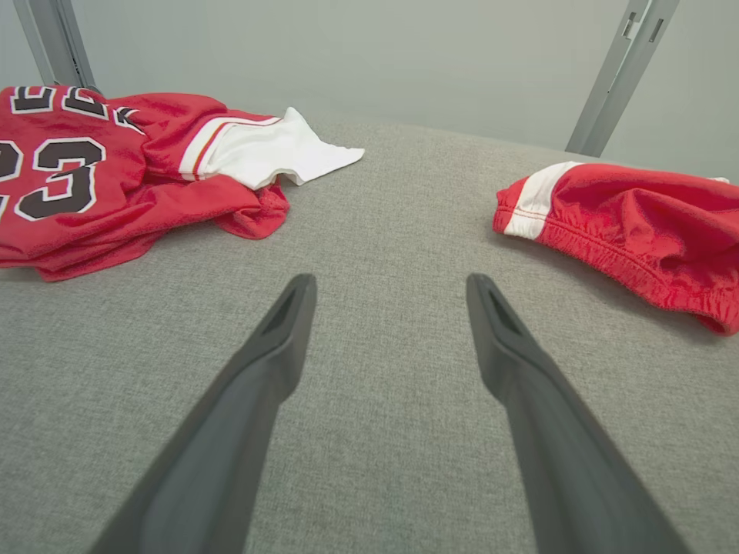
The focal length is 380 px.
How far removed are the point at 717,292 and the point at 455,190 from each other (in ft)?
0.614

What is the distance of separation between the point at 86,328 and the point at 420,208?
22.4 cm

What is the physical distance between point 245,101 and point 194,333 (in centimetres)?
67.8

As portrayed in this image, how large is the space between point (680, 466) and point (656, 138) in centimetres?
74.8

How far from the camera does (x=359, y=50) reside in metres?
0.656

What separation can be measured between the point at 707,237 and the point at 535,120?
22.41 inches

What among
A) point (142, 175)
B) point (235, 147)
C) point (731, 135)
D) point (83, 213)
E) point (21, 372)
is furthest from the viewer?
point (731, 135)

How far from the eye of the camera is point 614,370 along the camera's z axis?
0.657ft

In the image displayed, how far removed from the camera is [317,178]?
30.8 cm

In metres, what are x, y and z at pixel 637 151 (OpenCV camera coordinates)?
(0.527, -0.248, 0.707)

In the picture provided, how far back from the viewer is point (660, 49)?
591 mm

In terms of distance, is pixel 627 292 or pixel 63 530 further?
pixel 627 292

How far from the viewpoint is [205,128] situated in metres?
0.288

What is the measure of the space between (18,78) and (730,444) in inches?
36.83

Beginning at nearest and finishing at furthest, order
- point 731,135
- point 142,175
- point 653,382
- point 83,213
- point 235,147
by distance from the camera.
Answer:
point 653,382 < point 83,213 < point 142,175 < point 235,147 < point 731,135

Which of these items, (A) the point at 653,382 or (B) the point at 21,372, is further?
(A) the point at 653,382

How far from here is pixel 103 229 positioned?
0.217m

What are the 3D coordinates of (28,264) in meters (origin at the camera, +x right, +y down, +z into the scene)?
(-0.186, -0.007, 0.202)

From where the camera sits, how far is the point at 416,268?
0.241 metres

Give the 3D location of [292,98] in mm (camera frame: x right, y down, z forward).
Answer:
(-151, -349, 725)

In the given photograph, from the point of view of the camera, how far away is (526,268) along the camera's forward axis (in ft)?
0.818

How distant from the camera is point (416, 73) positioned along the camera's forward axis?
2.192ft

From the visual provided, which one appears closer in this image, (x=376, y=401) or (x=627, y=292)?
(x=376, y=401)
